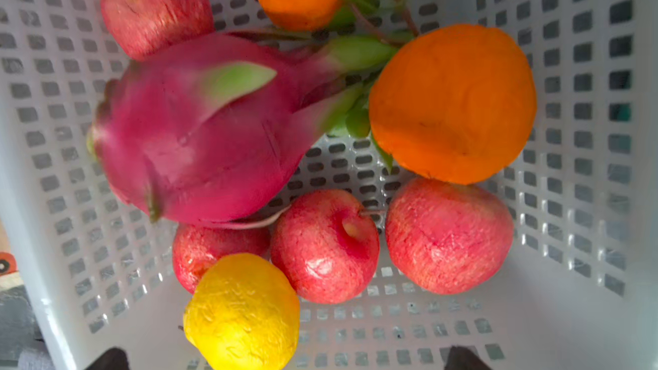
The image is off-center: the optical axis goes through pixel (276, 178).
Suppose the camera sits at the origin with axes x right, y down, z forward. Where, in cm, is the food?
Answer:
(-3.3, -1.7, 14.0)
